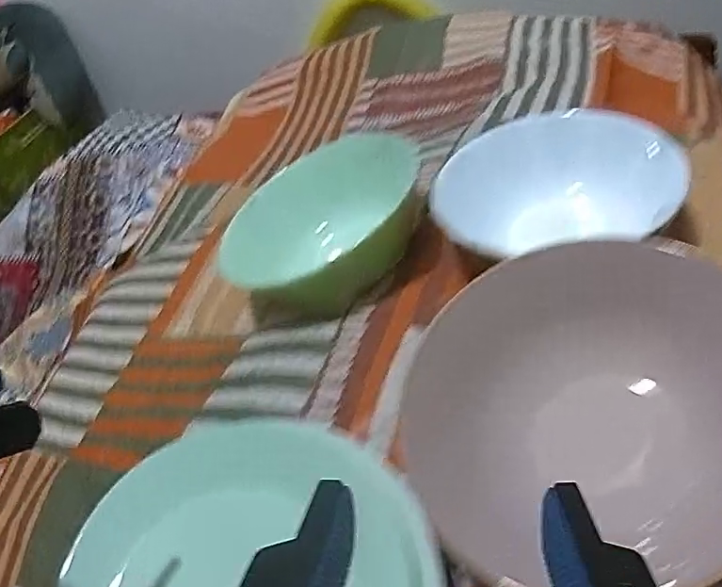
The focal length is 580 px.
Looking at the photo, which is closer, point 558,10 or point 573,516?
point 573,516

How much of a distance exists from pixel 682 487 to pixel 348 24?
151.3 centimetres

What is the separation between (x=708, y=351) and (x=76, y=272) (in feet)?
3.266

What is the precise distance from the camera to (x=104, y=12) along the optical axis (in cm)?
152.2

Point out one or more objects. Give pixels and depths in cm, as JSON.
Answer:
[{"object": "pink bowl", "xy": [606, 409], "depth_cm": 24.0}]

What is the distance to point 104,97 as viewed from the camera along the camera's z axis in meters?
1.720

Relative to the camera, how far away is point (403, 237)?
348mm

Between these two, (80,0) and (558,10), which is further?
(80,0)

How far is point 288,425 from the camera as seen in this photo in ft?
0.896

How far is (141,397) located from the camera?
1.285 ft

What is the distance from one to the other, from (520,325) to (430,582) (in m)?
0.119

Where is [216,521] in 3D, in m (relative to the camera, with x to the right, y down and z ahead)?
(-0.073, 0.108, 0.262)

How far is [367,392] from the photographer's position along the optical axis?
11.72 inches

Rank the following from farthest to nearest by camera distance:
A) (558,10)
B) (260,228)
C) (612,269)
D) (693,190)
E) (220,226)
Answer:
(558,10), (220,226), (260,228), (693,190), (612,269)

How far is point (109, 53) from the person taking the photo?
1.613 metres

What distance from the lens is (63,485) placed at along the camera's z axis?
1.168 feet

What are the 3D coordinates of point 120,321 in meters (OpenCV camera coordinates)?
(-0.212, 0.020, 0.481)

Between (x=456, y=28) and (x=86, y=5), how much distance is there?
137.2 centimetres
